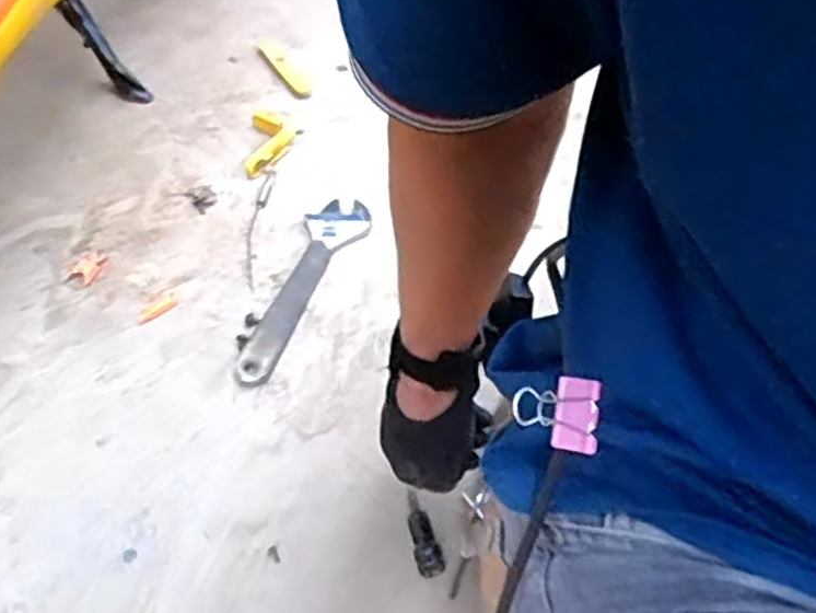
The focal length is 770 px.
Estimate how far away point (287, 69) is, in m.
1.155
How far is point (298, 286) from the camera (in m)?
0.833
